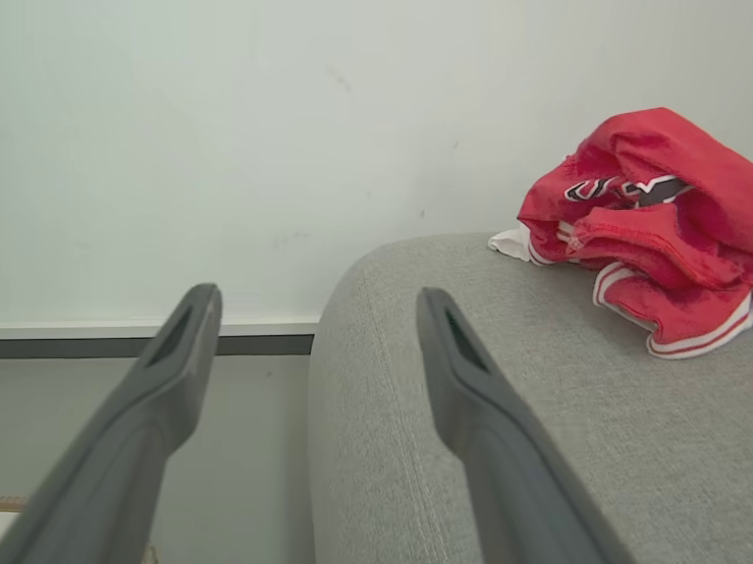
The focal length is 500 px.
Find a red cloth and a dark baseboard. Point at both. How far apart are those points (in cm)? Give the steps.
Red cloth: pixel (657, 210), depth ≈ 27.3 cm
Dark baseboard: pixel (236, 344), depth ≈ 80.4 cm
Gap across the image ≈ 36.4 cm
Depth gap = 80.4 − 27.3 = 53.1 cm
Straight-line distance = √(gap across the image² + depth gap²) = √(36.4² + 53.1²) = 64.4 cm
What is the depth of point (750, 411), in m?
0.25
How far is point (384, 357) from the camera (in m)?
0.35
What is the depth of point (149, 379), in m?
0.08
